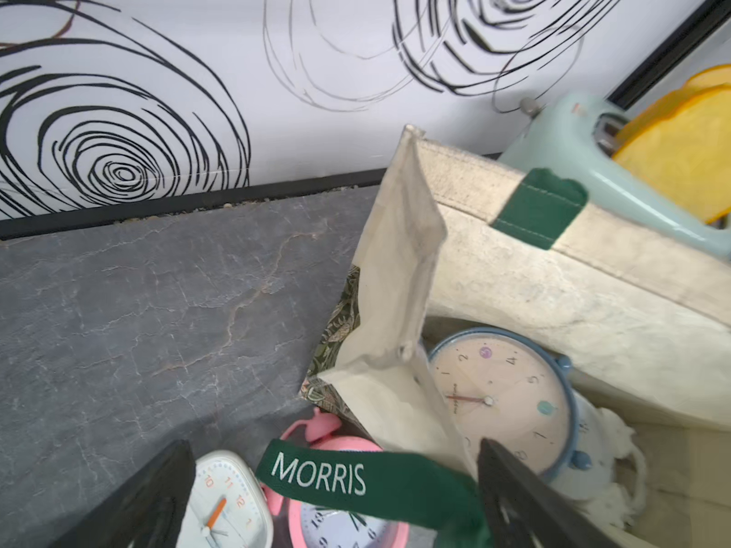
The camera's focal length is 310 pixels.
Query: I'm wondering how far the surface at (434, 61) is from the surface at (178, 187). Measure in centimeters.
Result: 35cm
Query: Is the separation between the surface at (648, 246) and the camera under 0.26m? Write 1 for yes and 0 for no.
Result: 1
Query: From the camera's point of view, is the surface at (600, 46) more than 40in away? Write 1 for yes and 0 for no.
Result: 0
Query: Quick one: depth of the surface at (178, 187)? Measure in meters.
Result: 0.38m
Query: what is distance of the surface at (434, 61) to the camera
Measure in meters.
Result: 0.38m
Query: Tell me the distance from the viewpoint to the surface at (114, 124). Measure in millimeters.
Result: 295mm
